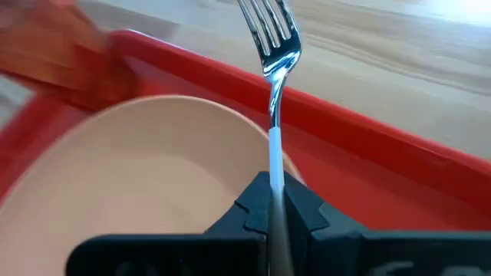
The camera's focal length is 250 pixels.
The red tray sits 17.4cm from the camera.
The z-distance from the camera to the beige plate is 22.4cm.
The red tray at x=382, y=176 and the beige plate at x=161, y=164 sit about 17.9cm from each other.
